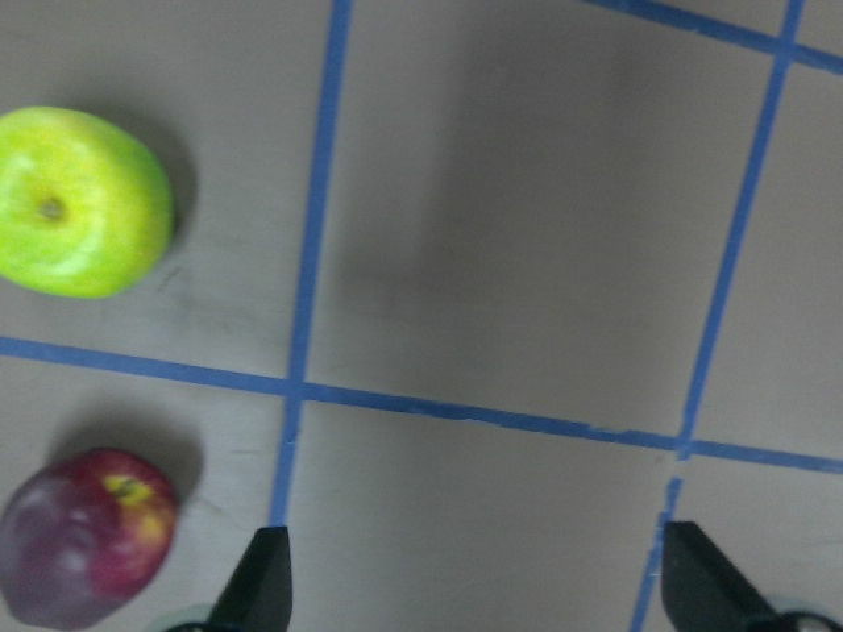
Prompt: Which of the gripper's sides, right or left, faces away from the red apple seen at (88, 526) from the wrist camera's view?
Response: Right

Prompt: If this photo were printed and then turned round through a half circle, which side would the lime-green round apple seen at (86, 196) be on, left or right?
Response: Right

